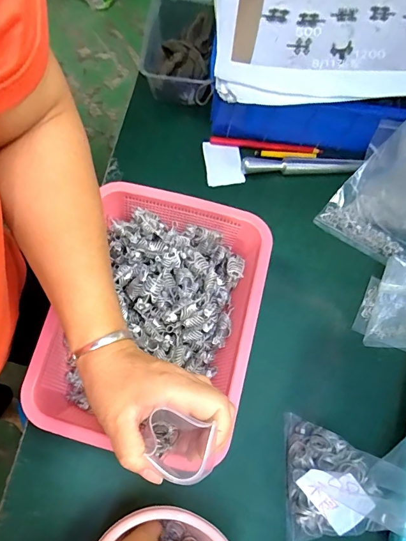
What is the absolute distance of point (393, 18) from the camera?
556 millimetres

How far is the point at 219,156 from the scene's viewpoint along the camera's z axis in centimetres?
61.7

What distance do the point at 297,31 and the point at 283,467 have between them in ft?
1.83

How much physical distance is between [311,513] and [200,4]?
73.8cm

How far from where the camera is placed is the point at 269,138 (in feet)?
1.97

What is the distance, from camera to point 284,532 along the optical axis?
15.52 inches

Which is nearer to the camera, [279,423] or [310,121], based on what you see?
[279,423]

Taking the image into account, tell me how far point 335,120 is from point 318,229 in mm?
141

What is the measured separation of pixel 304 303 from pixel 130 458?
355 mm

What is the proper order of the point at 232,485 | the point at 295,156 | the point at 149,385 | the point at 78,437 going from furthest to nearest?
the point at 295,156 → the point at 232,485 → the point at 78,437 → the point at 149,385

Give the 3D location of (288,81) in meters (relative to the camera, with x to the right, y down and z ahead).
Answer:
(0.099, -0.225, 0.525)

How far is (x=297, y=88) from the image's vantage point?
524 mm

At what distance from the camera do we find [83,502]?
0.37 meters

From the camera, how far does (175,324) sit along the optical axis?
411mm

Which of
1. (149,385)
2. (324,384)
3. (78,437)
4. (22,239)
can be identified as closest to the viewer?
(149,385)

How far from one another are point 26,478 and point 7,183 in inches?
13.20

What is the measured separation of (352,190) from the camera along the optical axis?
571 millimetres

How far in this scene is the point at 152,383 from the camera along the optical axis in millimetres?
233

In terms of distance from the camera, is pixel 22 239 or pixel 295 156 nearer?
pixel 22 239

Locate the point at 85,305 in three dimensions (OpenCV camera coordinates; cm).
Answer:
(-8.7, 2.7, 25.4)

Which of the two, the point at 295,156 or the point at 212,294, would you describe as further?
the point at 295,156

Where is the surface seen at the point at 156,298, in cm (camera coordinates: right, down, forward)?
(-5.5, 3.6, 40.5)
